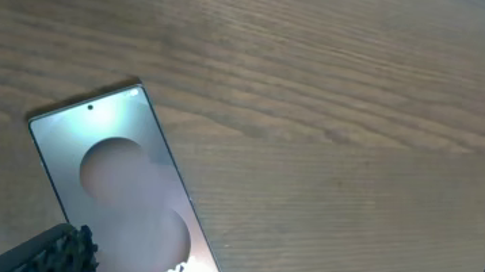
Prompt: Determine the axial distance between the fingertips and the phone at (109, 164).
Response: 6.6 inches

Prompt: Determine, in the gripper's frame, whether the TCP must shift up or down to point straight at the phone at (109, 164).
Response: down

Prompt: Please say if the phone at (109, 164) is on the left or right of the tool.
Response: left

